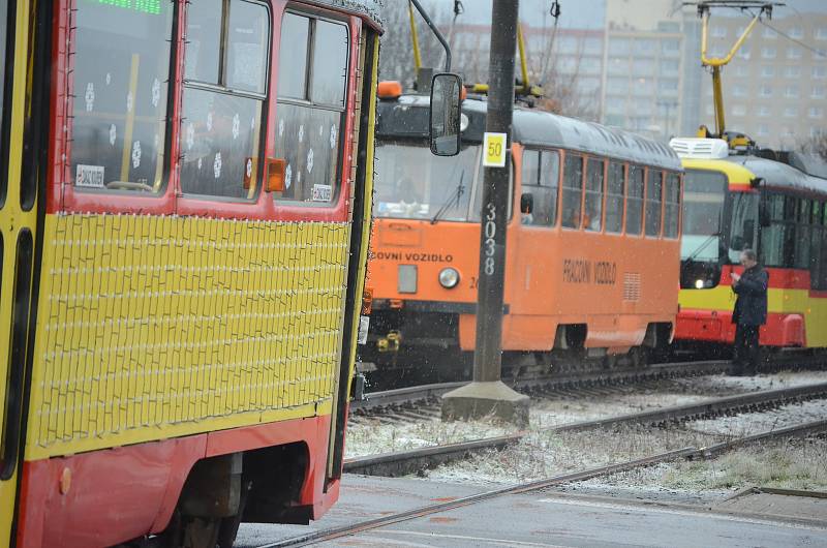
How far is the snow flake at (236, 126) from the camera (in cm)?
1040.9
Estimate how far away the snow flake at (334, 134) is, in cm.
1186.1
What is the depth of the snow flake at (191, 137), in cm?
985.5
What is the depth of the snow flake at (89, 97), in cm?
874.8
